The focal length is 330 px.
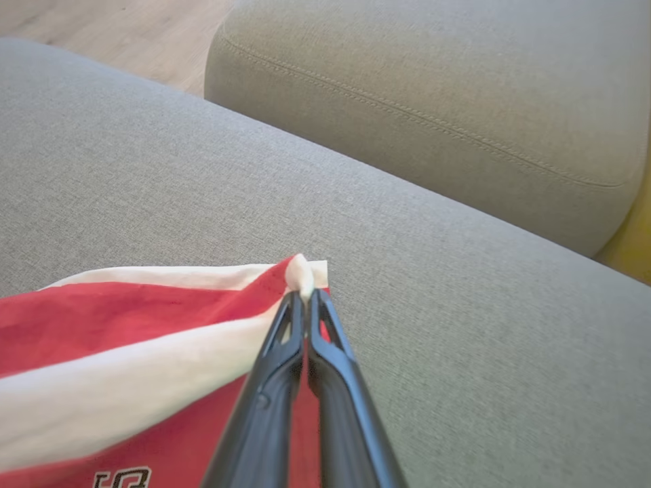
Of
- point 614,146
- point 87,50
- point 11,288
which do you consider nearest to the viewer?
point 11,288

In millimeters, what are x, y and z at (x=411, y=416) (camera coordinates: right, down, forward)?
(50, 100, 198)

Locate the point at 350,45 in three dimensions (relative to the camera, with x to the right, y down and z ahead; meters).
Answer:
(0.033, -0.260, 0.440)

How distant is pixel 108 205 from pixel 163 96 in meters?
0.142

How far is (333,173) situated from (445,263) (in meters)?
0.119

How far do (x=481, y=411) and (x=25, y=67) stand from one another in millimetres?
536

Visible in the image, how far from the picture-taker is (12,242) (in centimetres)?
22.2

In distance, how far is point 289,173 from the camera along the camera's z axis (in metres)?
0.294

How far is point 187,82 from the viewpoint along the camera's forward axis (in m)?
0.904

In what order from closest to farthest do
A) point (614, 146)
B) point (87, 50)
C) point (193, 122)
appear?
point (193, 122) < point (614, 146) < point (87, 50)

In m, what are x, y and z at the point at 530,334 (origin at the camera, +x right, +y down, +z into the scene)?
(0.140, 0.062, 0.240)

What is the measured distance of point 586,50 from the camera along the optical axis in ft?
1.593

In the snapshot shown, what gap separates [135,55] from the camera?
0.949 meters

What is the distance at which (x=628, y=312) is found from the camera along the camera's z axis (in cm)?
26.4

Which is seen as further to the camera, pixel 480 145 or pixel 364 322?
pixel 480 145

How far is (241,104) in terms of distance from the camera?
1.470ft

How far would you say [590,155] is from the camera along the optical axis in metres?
0.385

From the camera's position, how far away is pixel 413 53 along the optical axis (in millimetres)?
441

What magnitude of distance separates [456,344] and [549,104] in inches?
13.90

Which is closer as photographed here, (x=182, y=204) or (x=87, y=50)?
(x=182, y=204)

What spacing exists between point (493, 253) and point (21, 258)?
35.1 centimetres

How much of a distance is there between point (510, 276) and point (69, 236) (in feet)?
1.085

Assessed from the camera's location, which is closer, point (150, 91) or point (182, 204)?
point (182, 204)
